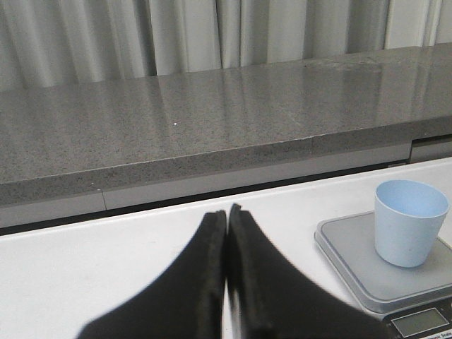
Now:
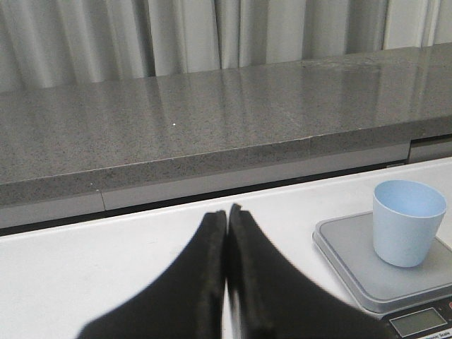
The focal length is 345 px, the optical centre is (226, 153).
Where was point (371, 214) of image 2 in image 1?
[372, 214]
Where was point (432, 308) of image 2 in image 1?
[434, 309]
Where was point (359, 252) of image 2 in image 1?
[361, 252]
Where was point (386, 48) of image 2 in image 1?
[387, 48]
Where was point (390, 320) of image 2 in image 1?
[392, 321]
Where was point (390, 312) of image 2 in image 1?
[392, 312]
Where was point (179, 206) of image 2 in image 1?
[179, 206]
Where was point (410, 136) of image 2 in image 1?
[412, 136]
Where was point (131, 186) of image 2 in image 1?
[132, 185]
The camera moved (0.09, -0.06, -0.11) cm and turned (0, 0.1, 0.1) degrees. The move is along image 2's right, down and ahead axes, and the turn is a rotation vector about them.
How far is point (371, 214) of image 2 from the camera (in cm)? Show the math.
In image 1: (372, 214)
Lens distortion: small
Corrected for the turn = (372, 214) rotated by (0, -0.1, -0.1) degrees = (371, 214)
Disparity in x = 371 - 371 = 0 px, too small to triangulate
Depth by eye ~ 50.3 cm
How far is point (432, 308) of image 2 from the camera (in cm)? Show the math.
In image 1: (434, 309)
Lens distortion: small
Corrected for the turn = (434, 309) rotated by (0, -0.1, -0.1) degrees = (433, 308)
Disparity in x = 433 - 432 = 1 px, too small to triangulate
Depth by eye ~ 38.1 cm
